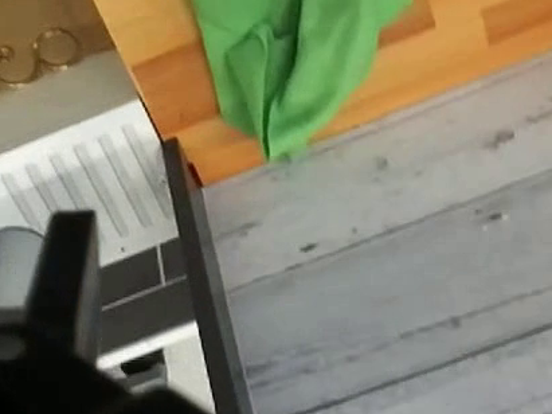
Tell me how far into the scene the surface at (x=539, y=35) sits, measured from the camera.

26.1in

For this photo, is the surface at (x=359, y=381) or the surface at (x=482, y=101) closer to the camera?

The surface at (x=359, y=381)

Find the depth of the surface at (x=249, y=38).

24.0in

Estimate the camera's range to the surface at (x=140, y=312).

26.0in

